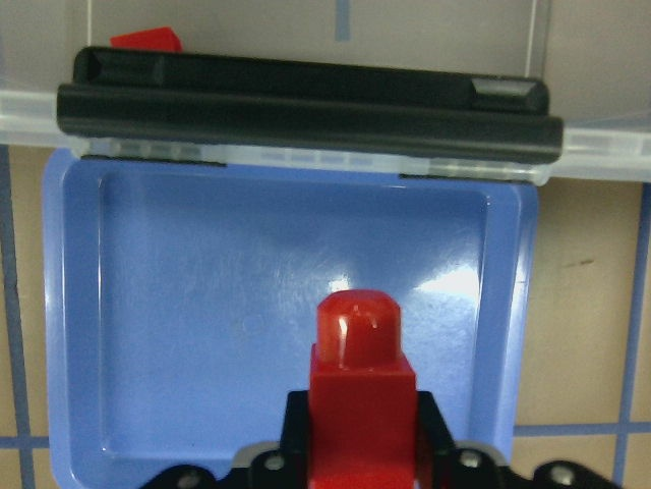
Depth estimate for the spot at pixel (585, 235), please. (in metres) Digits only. 0.362
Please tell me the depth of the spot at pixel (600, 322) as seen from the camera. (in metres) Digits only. 0.372
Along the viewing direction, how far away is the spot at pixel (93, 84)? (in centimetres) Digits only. 16.5
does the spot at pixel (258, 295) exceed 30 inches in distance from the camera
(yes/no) no
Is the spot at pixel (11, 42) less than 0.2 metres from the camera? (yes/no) no
